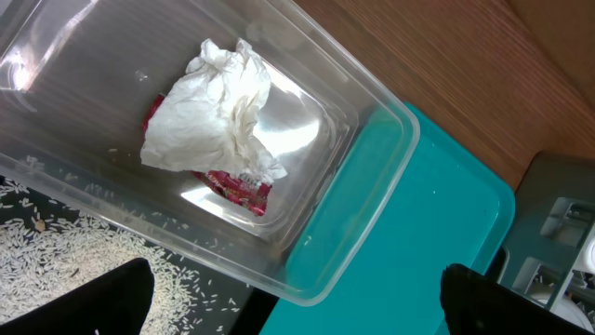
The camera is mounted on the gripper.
Query: If the gripper were to line up with the red sauce packet seen at (240, 190), would it shift left or right?
(A) left
(B) right
Result: A
